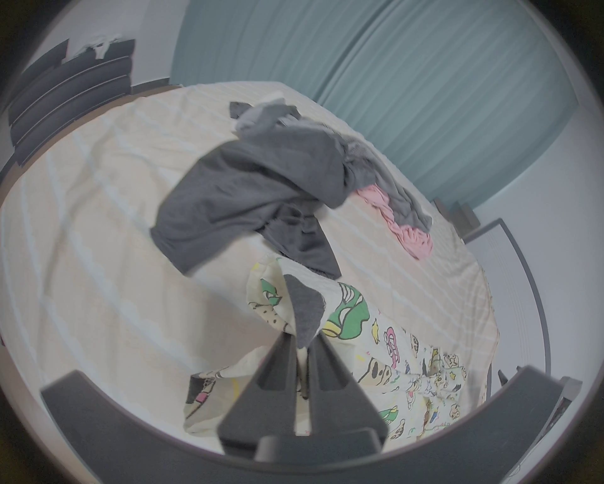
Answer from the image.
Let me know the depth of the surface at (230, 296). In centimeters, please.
16.0

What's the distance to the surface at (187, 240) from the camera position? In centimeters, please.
13.9

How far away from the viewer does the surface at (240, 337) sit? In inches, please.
5.7

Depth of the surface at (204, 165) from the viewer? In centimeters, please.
16.2

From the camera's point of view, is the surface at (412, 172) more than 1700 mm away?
No.

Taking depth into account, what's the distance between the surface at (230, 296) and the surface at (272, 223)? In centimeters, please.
9.4

